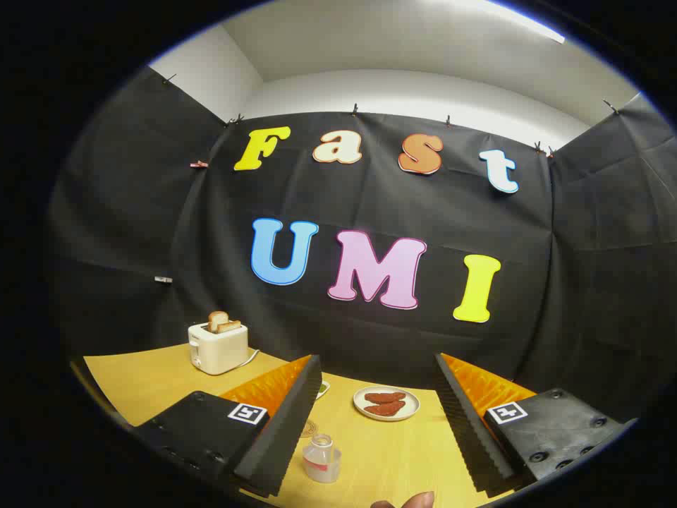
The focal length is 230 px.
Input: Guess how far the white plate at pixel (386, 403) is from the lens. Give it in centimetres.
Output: approx. 52.2 cm
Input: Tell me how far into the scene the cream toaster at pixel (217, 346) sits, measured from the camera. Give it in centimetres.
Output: approx. 58.6 cm
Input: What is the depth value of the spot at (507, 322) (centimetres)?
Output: approx. 68.1 cm
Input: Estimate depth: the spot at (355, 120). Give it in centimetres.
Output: approx. 101.5 cm
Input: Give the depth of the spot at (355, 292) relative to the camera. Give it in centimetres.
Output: approx. 85.3 cm
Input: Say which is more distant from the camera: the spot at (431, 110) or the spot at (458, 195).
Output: the spot at (431, 110)
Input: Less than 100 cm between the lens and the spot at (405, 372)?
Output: yes
